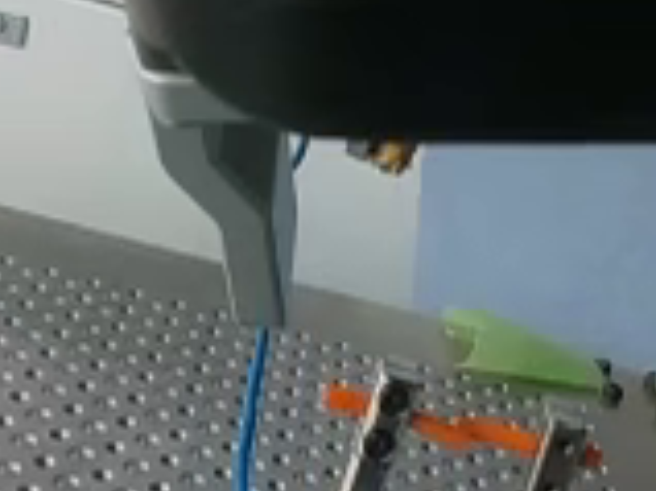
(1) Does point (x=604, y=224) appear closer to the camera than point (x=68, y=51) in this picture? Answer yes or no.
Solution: Yes
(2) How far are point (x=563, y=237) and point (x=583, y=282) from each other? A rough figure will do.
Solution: ~56 mm
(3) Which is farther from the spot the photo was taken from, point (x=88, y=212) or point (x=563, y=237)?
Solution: Point (x=88, y=212)
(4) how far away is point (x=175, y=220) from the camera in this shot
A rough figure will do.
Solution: ~1125 mm
